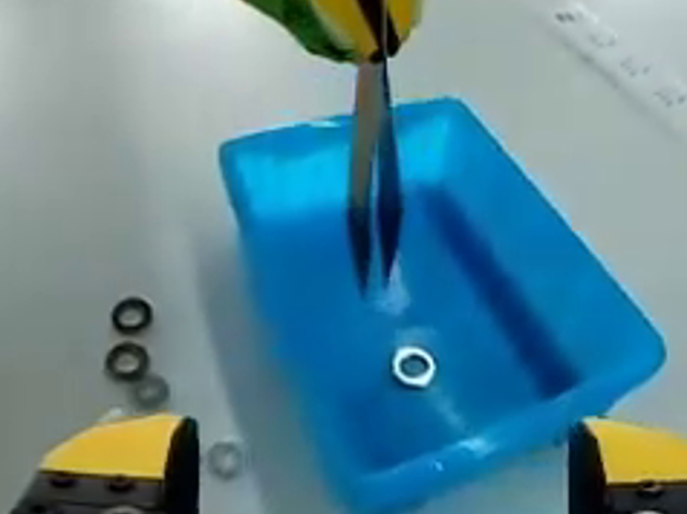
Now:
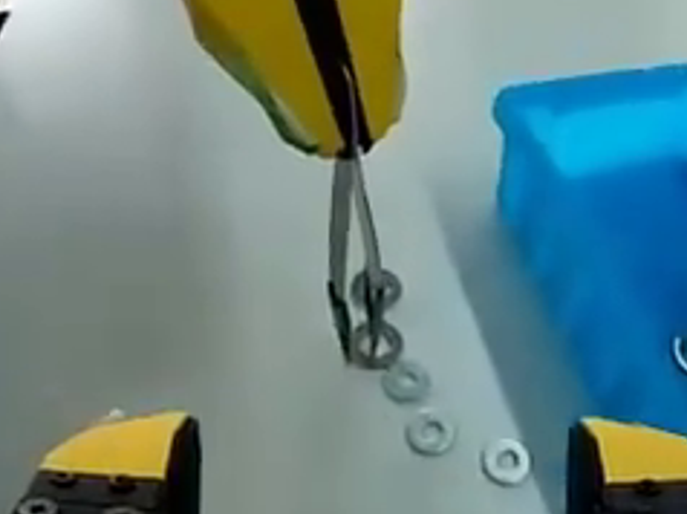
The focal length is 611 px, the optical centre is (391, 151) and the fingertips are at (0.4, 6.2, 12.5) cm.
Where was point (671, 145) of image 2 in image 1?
[412, 176]
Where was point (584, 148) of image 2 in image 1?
[309, 188]
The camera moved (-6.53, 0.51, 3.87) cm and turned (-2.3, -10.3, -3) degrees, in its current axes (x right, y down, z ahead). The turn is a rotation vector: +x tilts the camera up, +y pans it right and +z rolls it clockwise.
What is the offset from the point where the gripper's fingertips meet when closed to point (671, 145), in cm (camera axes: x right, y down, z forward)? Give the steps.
In image 1: (412, 176)
Lens distortion: too large to triangulate
Depth ≈ 26.9 cm
Right of the camera ≈ 13.3 cm
Down from the camera ≈ -0.3 cm
Offset = (right, down, depth) − fingertips = (13.3, -0.3, 26.9) − (0.4, 6.2, 12.5) = (12.9, -6.5, 14.4) cm
Between the fingers? no
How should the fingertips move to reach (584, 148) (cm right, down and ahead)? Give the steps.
In image 1: (309, 188)
Lens distortion: small
With the camera's turn undone = (309, 188) rotated by (2.3, 10.3, 3) degrees = (418, 162)
Parallax in x = 418 − 584 = -166 px
Pixels from centre = 418 − 391 = 27 px
Depth = (focal length × move right − pixels from centre × move ahead) ÷ parallax = (611 × (-6.53) − 27 × 3.87) ÷ (-166) = (-3989.83 − 104.49) ÷ (-166) = -4094.32 ÷ (-166) = 24.7 cm
Right of the camera ≈ 8.1 cm
Down from the camera ≈ -0.1 cm
Offset = (right, down, depth) − fingertips = (8.1, -0.1, 24.7) − (0.4, 6.2, 12.5) = (7.7, -6.3, 12.2) cm
Between the fingers? no
